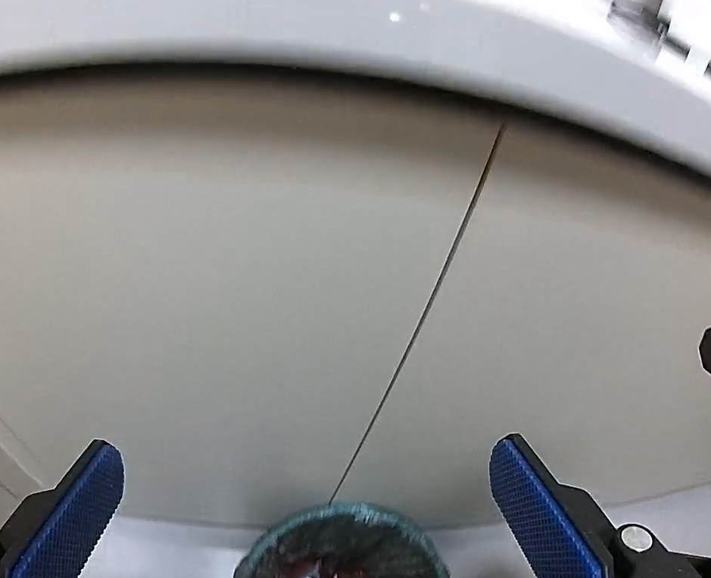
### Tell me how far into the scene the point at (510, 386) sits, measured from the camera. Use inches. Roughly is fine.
15 in

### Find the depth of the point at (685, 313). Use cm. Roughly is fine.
32 cm

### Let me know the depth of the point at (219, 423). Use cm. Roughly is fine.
40 cm

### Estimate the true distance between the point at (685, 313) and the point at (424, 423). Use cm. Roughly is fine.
26 cm

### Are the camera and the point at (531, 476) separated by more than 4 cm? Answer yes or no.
Yes

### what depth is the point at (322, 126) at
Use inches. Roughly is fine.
8 in

